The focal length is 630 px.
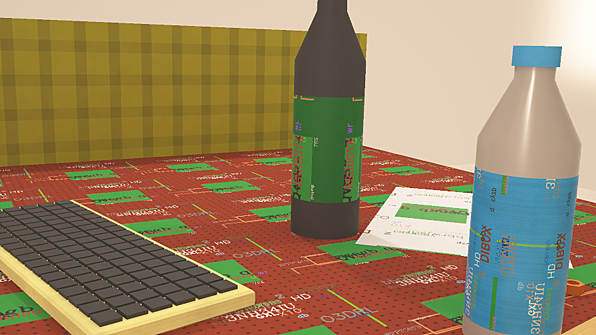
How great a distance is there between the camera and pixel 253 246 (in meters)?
0.635

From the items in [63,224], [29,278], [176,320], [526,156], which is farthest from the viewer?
[63,224]

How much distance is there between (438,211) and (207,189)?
318 millimetres

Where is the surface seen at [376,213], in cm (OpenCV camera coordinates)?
(9.7, 5.7, 77.5)

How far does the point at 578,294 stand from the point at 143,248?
0.378 meters

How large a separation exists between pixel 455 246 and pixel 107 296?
35.9cm

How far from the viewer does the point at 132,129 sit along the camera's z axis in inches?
43.24

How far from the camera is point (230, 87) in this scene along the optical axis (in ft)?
3.859

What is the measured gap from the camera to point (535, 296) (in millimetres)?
406

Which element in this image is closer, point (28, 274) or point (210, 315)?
point (210, 315)

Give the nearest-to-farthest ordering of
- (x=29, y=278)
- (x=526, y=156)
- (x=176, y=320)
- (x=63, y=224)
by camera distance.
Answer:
(x=526, y=156), (x=176, y=320), (x=29, y=278), (x=63, y=224)

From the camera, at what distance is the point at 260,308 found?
48.3 centimetres

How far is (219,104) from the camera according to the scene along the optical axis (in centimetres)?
117.1

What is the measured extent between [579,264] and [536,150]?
27.0 cm

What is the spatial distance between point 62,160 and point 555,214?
2.814 ft

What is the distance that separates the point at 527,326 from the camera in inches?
16.14

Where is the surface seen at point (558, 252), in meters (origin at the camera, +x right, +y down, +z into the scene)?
(0.168, 0.055, 0.404)

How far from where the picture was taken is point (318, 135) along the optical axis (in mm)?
644

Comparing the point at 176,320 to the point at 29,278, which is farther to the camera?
the point at 29,278

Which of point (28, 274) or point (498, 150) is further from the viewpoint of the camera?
point (28, 274)

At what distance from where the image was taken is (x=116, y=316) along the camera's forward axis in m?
0.422

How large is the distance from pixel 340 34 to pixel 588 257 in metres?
0.335

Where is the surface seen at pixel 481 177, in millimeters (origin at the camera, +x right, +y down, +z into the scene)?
(122, 6, 417)
